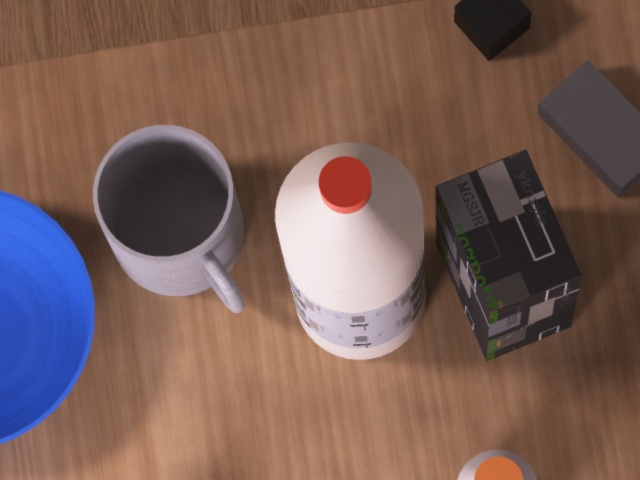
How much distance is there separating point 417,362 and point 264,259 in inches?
4.91

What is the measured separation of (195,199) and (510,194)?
26.4 cm

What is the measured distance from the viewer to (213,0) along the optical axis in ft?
9.255

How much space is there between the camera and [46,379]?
6.391 ft

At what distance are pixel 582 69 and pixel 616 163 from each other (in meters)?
0.069

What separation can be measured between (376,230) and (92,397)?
0.336 metres

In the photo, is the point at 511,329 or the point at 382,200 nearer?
the point at 382,200

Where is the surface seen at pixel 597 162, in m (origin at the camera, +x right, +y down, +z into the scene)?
(0.185, -0.052, 1.955)

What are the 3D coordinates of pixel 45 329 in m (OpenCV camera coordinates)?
(-0.184, 0.060, 1.966)

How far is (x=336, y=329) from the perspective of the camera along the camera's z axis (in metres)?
1.869

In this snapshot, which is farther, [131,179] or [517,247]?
[131,179]

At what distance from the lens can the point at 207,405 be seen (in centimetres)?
195.7

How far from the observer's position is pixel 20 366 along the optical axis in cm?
196.4

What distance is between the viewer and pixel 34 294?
197.2cm

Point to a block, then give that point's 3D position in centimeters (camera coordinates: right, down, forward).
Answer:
(596, 126), at (18.4, -7.6, 196.1)

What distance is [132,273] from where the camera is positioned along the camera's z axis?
1.947m

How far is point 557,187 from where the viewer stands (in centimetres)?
198.1

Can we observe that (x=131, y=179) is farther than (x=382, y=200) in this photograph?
Yes
